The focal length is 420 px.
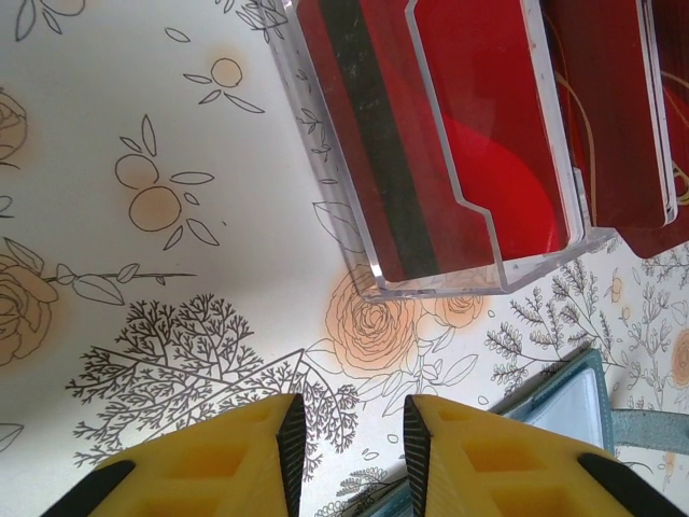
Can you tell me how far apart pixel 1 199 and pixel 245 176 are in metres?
0.056

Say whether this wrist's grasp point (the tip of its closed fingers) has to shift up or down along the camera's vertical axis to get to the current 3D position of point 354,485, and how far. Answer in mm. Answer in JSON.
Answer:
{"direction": "down", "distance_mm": 44}

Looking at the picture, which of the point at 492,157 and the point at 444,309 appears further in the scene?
the point at 444,309

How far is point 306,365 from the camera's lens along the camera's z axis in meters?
0.133

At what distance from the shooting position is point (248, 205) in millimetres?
121

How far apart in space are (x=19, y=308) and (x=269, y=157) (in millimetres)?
72

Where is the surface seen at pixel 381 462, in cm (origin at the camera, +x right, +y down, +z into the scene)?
(1.2, 7.3, 15.1)

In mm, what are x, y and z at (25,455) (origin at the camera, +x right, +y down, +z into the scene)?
(-75, 45, 96)

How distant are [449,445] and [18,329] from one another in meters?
0.096

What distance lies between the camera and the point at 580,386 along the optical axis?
0.210 meters

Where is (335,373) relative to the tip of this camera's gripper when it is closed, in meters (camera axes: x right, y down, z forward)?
(-0.006, 0.003, 0.045)

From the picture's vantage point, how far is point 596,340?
222 millimetres

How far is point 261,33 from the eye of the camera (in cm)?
12.0

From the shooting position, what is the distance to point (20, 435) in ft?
0.314

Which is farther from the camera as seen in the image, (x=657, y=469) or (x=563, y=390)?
(x=657, y=469)

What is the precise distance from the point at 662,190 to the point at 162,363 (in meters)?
0.137

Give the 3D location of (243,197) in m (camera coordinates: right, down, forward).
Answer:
(-0.030, -0.018, 0.120)

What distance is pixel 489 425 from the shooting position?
72mm

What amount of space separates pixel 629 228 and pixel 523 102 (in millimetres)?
48

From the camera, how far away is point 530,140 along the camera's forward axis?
0.105 m

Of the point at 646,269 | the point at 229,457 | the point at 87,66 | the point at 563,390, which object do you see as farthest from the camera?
the point at 646,269

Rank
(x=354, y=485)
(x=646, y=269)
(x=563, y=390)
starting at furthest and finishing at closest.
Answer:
(x=646, y=269) > (x=563, y=390) > (x=354, y=485)

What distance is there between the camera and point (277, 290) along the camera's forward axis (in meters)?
0.127

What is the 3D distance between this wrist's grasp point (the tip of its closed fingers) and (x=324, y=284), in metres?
0.050

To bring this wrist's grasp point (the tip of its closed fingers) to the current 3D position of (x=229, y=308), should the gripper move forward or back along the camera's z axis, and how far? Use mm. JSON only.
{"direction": "forward", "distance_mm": 26}

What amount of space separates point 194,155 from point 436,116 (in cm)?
6.5

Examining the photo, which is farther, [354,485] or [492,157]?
[354,485]
